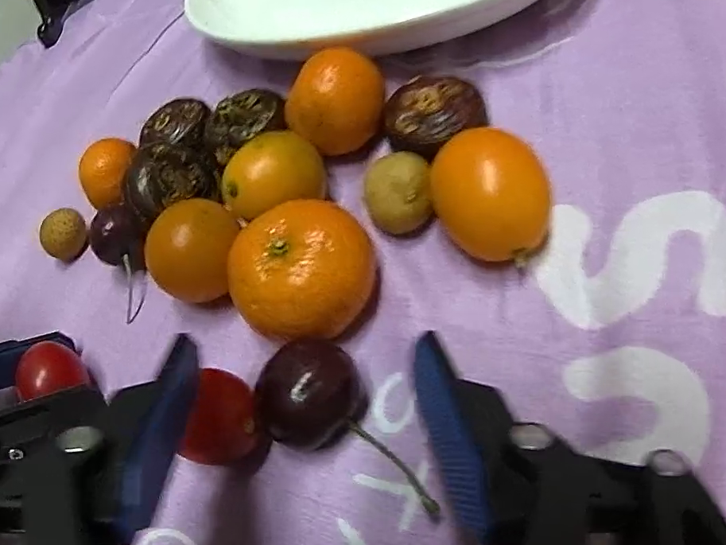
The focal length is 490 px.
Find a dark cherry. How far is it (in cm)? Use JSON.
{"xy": [308, 393], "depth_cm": 11.9}
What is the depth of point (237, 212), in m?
0.165
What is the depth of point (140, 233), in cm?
18.7
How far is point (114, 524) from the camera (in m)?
0.062
